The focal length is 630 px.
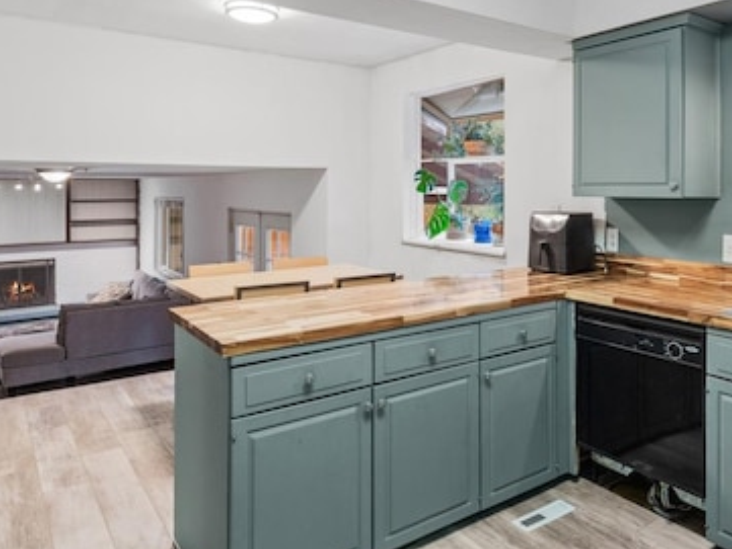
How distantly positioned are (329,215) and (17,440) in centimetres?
261

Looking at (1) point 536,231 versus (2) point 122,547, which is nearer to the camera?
(2) point 122,547

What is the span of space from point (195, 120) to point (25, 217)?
6081 mm

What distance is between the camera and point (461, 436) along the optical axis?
98.1 inches

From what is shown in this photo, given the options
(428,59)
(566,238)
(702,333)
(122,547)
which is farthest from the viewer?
(428,59)

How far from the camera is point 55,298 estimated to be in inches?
389

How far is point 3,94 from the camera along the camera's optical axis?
158 inches

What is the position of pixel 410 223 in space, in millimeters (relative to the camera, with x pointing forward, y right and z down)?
(5010, 374, -414)

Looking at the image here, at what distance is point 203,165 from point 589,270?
289 centimetres

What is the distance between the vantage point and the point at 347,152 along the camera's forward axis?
5337 mm

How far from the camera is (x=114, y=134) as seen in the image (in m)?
4.35

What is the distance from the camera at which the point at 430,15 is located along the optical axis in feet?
8.65

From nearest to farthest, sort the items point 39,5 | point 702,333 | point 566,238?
1. point 702,333
2. point 566,238
3. point 39,5

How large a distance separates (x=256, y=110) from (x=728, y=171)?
3.40m

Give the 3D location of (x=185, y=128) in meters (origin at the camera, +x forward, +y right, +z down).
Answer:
(4.59, -1.26, -1.05)

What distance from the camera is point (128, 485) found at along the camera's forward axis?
3185mm

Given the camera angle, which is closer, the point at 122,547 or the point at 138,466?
the point at 122,547

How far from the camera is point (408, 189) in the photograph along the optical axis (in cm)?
499

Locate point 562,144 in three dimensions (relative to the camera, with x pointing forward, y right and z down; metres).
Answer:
(3.52, 1.16, -0.76)

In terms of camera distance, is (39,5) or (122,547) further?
(39,5)

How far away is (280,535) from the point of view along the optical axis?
212 cm

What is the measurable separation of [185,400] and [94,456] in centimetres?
151

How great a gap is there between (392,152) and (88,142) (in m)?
2.17
